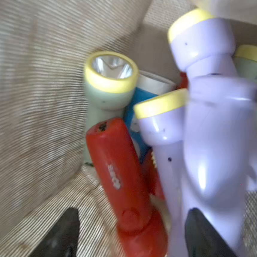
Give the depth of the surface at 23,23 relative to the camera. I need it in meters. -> 0.096 meters, roughly.
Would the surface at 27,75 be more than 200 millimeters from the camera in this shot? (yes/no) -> No.
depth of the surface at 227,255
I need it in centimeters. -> Estimated at 6.9 centimeters.
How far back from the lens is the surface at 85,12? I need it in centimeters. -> 12.2 centimeters.
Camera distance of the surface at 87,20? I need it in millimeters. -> 128 millimeters or so.
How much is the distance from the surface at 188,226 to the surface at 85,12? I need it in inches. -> About 4.9 inches apart.
